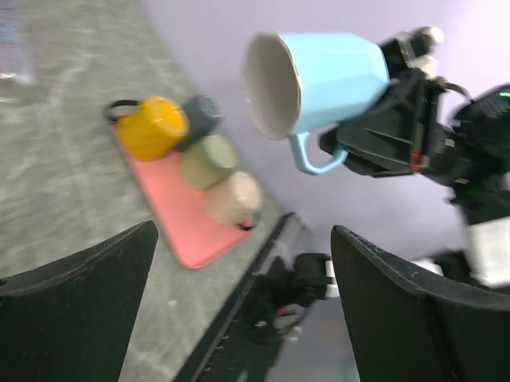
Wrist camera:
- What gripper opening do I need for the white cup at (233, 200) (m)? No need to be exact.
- Approximately 0.11 metres.
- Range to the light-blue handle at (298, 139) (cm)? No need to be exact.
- 24 centimetres or so.
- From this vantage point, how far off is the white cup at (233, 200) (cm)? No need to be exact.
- Somewhere near 59 centimetres.
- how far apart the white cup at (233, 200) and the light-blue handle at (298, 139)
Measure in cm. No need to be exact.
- Roughly 36 centimetres.
